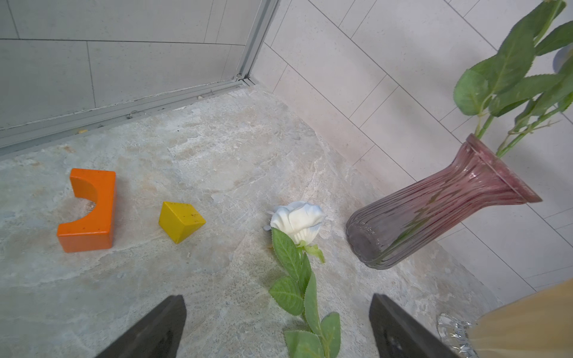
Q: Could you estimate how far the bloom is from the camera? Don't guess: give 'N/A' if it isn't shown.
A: around 9.4 in
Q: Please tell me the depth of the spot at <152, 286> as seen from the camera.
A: around 6.9 in
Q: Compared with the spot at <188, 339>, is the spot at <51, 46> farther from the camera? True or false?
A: true
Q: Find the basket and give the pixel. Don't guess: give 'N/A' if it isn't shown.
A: N/A
